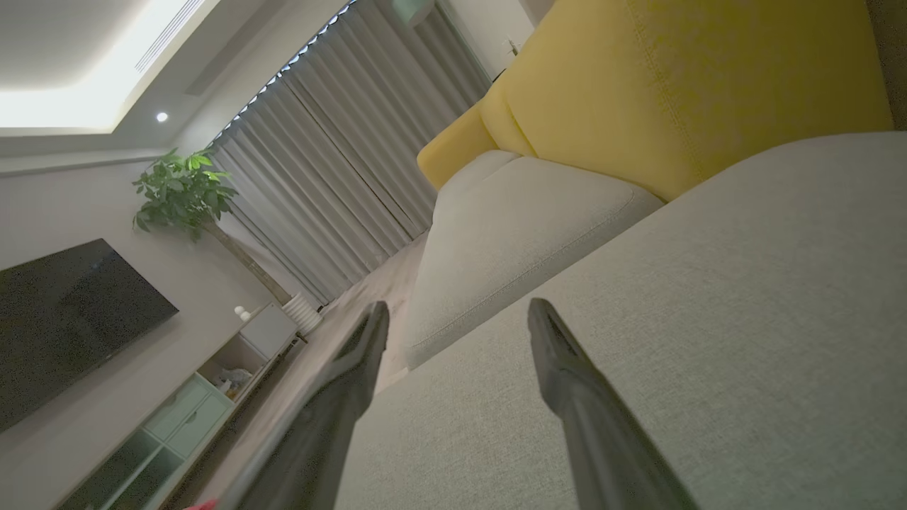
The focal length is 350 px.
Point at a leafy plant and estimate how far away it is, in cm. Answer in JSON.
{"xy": [181, 187], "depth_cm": 280.0}
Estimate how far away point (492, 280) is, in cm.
64.7
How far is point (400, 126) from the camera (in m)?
3.391
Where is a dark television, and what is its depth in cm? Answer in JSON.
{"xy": [64, 319], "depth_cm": 188.6}
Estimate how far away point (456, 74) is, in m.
3.219
